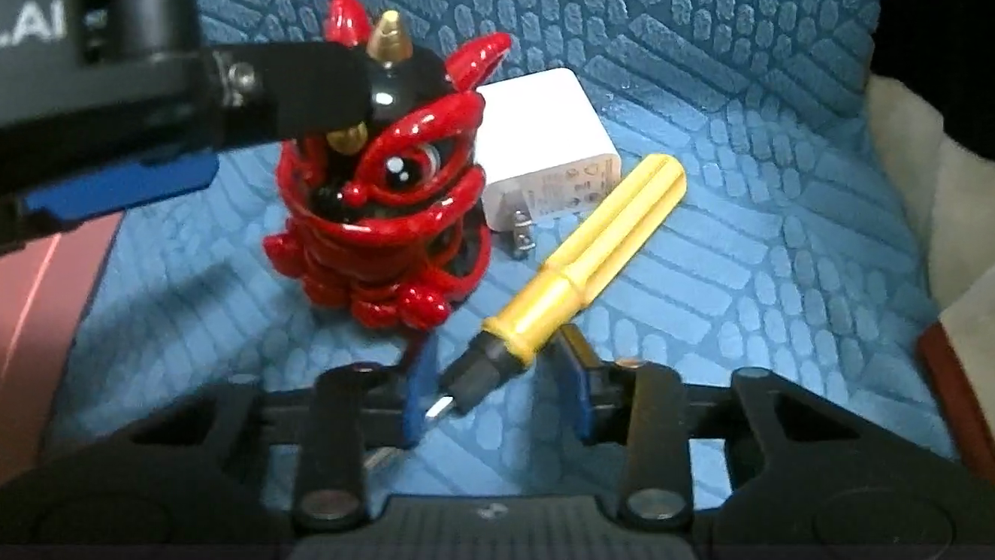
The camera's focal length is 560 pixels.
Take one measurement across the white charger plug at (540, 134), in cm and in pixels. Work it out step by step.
True size ≈ 5.9 cm
Opposite edges: (526, 75), (559, 214)
Apparent size = √((559 - 526)² + (214 - 75)²) = 143 px
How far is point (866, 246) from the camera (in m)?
0.191
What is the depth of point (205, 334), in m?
0.198
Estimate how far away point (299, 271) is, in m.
0.175
